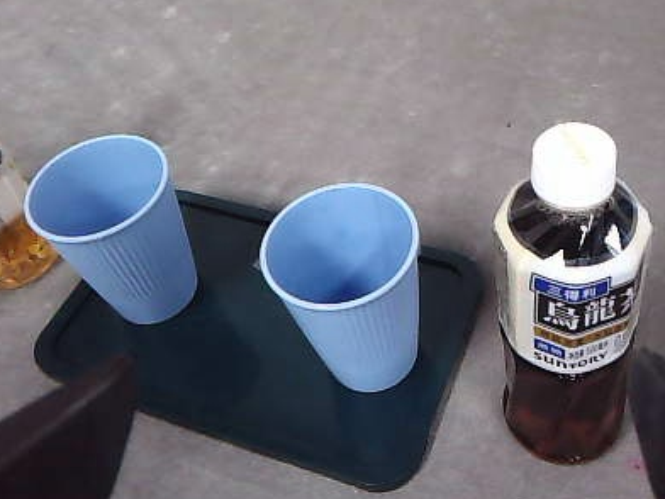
**Give your best guess for how wide the bottle at (574, 228) is. Use mm.**
57 mm

**I want to know how far the bottle at (574, 228) is from the camera. Use mm.**
289 mm

**Distance of the tray from the lens (mm)?**
470 mm

**How broad is the white cap at (574, 165) (mm)?**
30 mm

